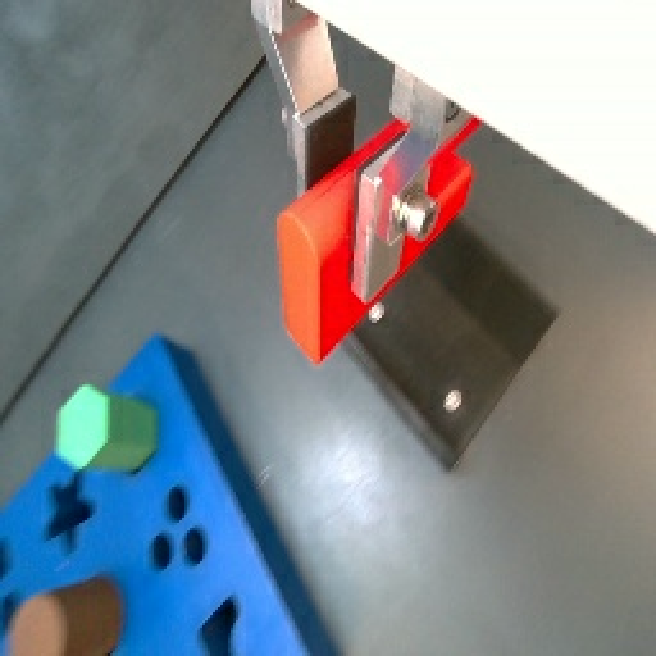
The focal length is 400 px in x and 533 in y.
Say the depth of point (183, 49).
Around 37.5 centimetres.
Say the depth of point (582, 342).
Around 28.1 centimetres.
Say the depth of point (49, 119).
Around 35.5 centimetres.
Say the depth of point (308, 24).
Around 12.1 centimetres.
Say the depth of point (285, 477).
Around 31.8 centimetres.
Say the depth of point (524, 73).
Around 6.4 centimetres.
